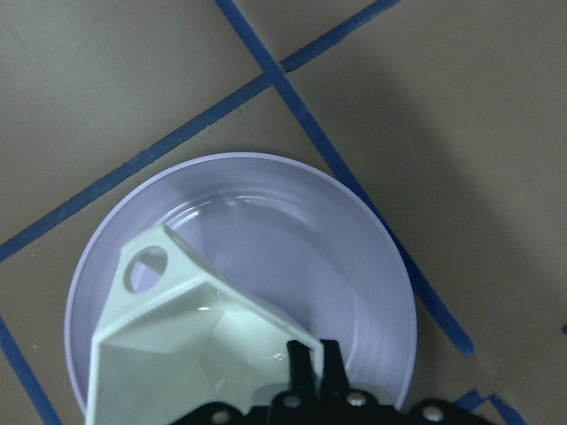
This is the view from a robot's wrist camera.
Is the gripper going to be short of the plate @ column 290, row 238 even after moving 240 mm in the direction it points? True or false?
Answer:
false
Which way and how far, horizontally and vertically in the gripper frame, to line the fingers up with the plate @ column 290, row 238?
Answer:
10 mm left; 32 mm up
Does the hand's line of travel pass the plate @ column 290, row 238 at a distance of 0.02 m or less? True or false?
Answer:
false
